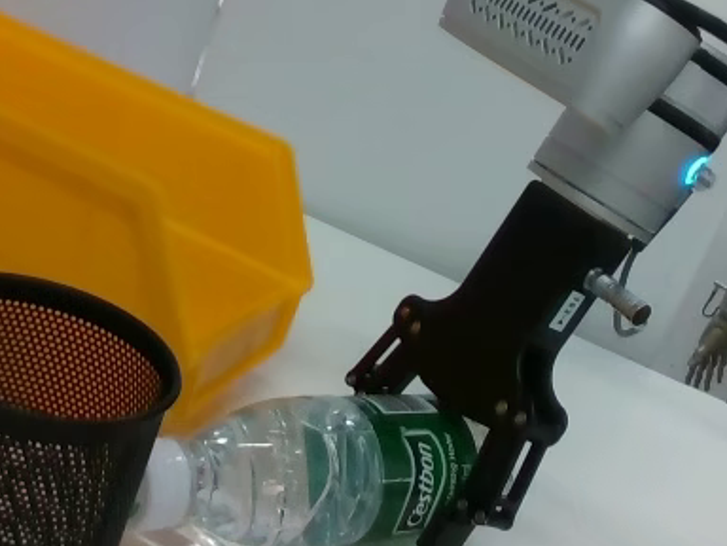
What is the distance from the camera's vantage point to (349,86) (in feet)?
2.794

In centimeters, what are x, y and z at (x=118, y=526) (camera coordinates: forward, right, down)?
(32.5, -6.9, 7.2)

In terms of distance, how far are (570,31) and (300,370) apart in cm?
27.1

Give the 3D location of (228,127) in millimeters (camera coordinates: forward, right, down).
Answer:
(558, -66, -71)

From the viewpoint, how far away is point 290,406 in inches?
17.10

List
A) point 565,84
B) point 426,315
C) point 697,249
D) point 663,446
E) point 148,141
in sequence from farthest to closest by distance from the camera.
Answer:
point 697,249
point 663,446
point 148,141
point 426,315
point 565,84

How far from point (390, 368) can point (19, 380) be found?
17.8 centimetres

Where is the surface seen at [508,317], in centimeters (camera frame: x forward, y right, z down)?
(45.3, 5.7, 1.7)

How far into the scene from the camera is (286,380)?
59.9cm

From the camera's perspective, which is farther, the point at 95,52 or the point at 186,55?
the point at 186,55

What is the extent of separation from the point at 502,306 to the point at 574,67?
0.100 metres

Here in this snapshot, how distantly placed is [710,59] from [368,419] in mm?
181

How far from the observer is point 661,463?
67.4 centimetres

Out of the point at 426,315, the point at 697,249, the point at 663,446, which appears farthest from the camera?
the point at 697,249

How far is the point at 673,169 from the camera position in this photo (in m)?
0.429

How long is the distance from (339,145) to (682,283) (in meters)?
0.267

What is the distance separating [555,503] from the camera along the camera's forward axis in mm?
581

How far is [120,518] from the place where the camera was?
0.323 meters

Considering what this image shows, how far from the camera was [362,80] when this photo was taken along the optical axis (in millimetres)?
849

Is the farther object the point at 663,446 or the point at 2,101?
the point at 663,446

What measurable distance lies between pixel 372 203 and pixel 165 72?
182 millimetres

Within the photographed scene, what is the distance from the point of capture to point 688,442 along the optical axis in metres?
0.720

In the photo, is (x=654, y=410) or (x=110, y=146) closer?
(x=110, y=146)
